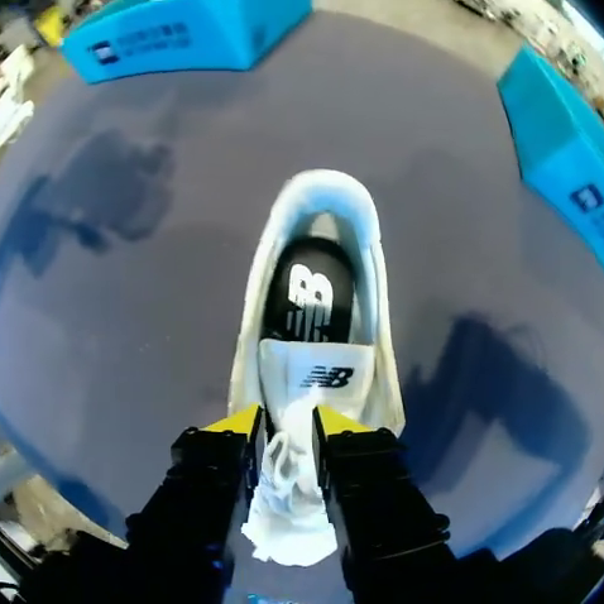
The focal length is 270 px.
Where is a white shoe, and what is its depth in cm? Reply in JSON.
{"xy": [324, 345], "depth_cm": 11.5}
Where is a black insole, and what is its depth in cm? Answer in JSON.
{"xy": [310, 301], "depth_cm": 17.8}
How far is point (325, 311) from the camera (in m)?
0.177
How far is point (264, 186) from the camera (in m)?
0.229
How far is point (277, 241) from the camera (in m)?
0.135
